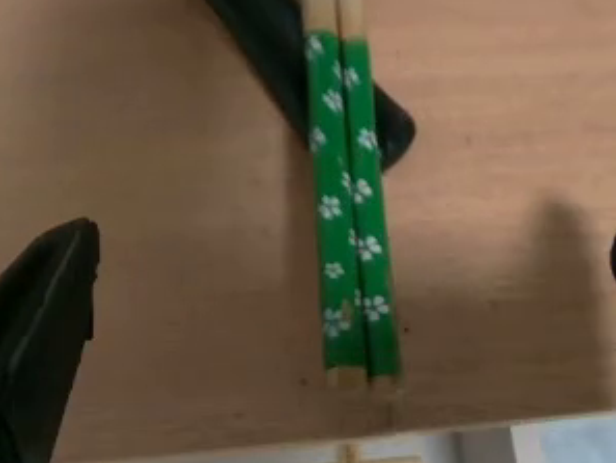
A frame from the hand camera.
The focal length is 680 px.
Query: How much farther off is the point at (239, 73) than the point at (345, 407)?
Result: 2.3 centimeters
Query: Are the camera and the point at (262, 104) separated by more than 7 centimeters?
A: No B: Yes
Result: B
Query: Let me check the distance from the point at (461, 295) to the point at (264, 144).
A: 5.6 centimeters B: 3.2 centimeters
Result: A
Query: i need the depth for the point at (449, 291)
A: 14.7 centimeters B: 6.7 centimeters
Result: A
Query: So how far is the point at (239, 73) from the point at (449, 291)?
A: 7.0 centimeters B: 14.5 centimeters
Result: A
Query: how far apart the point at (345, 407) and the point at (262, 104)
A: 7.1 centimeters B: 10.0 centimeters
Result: A
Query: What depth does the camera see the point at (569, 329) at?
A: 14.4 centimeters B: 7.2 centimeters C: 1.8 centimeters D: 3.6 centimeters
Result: A
